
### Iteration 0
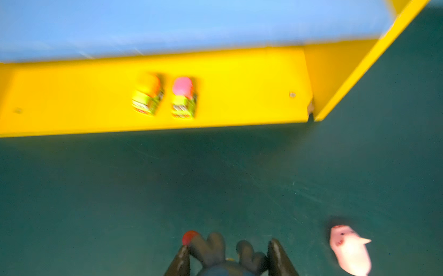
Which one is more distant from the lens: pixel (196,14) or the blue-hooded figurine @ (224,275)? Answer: Pixel (196,14).

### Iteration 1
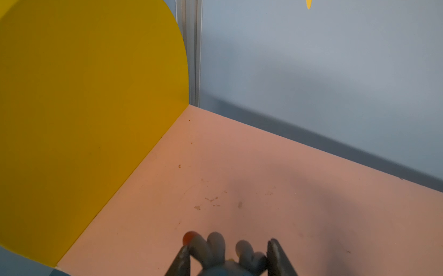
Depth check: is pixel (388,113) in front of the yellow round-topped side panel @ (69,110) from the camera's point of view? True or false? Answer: False.

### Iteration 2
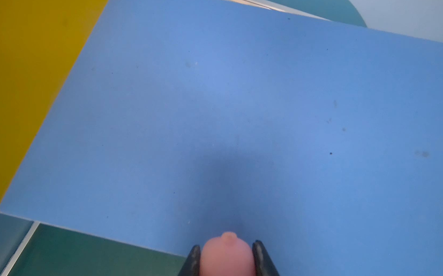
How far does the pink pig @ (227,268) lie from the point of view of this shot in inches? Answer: 2.9 inches.
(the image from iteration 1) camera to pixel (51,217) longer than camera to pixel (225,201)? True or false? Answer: False.
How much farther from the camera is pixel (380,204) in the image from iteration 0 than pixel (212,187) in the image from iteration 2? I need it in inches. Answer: 3.9 inches.

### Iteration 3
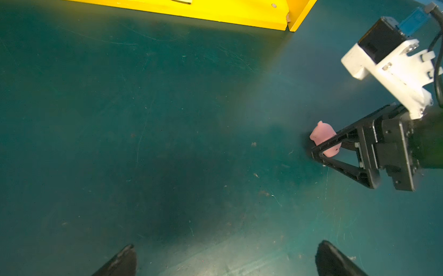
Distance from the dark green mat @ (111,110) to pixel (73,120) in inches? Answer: 1.4 inches.
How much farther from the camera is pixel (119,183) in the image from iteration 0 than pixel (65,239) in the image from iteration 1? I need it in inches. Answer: 4.8 inches.
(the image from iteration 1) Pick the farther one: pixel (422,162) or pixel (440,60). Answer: Pixel (422,162).
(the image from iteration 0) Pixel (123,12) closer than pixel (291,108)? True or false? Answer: True.
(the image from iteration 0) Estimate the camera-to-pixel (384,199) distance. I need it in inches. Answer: 8.5 inches.
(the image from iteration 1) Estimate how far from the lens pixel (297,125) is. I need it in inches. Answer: 14.0 inches.
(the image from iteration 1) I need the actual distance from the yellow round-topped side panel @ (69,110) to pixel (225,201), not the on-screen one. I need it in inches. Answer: 5.2 inches.
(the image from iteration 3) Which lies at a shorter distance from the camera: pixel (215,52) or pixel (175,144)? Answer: Pixel (175,144).
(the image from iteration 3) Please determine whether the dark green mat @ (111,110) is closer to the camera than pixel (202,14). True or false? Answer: True.
